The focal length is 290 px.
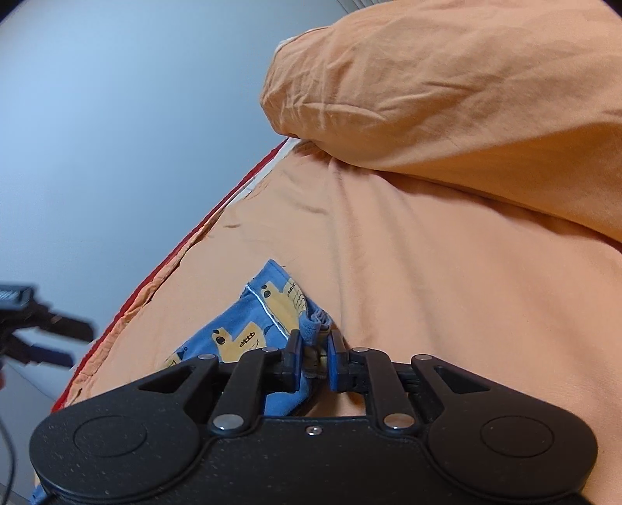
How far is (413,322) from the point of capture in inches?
6.09

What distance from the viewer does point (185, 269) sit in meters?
0.45

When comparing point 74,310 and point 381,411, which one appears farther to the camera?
point 74,310

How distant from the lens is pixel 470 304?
13.9 cm

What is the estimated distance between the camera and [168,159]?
3.969ft

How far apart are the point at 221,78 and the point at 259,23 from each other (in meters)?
0.48

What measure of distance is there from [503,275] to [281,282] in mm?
157

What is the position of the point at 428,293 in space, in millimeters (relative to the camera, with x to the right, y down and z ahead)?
(68, 14, 159)

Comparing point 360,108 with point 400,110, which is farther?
point 360,108

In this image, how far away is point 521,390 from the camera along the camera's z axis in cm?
9.4

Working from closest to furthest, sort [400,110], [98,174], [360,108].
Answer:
1. [400,110]
2. [360,108]
3. [98,174]

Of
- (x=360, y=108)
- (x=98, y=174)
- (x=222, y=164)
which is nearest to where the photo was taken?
(x=360, y=108)

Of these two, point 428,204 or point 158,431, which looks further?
point 428,204

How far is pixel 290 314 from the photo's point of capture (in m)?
0.19

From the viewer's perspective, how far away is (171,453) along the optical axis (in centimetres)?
4.2

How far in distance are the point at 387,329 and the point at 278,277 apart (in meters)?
0.10

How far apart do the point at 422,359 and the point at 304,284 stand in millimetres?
152

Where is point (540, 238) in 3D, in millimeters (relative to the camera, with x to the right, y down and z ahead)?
(135, -18, 131)

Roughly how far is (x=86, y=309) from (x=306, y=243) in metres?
1.44

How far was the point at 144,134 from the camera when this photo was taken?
110.8 centimetres

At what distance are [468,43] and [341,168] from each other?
0.23 m

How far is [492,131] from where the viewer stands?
0.12 meters

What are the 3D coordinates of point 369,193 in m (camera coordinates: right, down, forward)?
(0.053, -0.070, 0.260)
